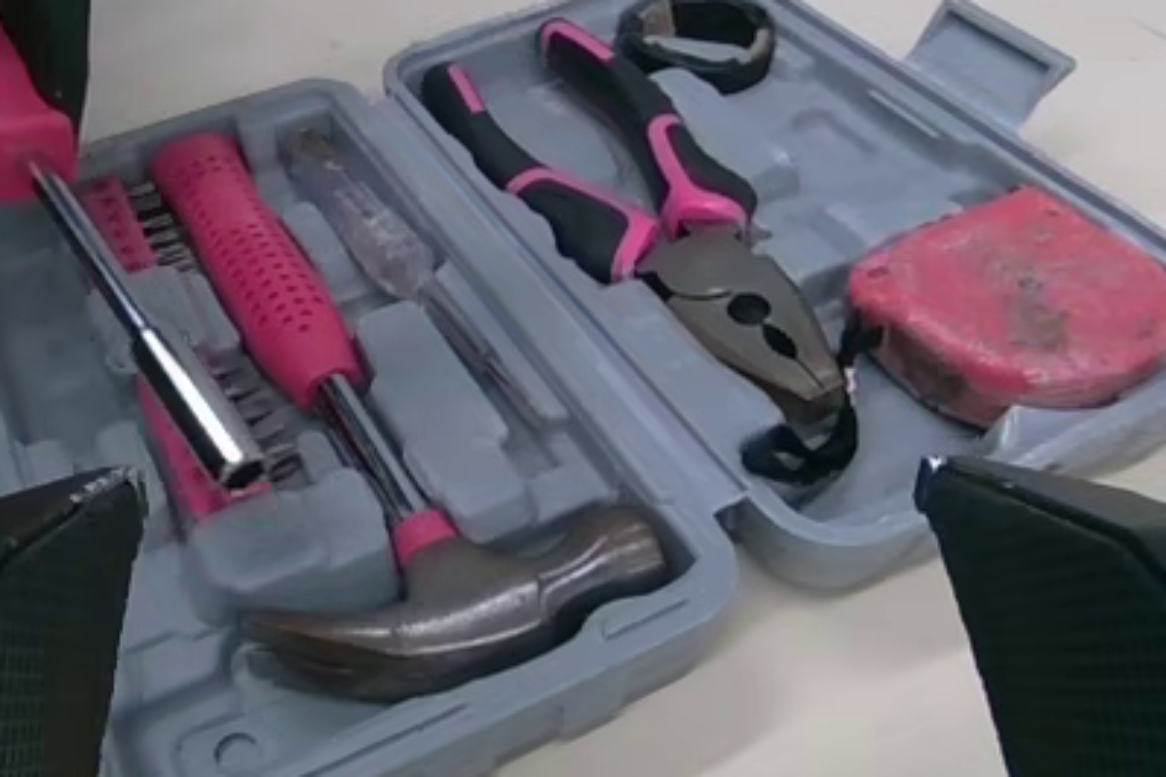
- If the camera image is displayed rotated a half-turn, which side, right or left, would the tape measure be on relative to the tape roll?
= left
- Consider two claims. First: the tape measure is farther from the lens than the tape roll. Second: the tape roll is farther from the lens than the tape measure. Which one is wrong, the first claim or the second claim?
= the first claim
- If the wrist rolled 180 degrees so the camera is upside down, would the tape roll show up to the left or right of the tape measure?
= right
- If the photo were rotated 90 degrees clockwise, which would be further left: the tape roll or the tape measure?
= the tape measure
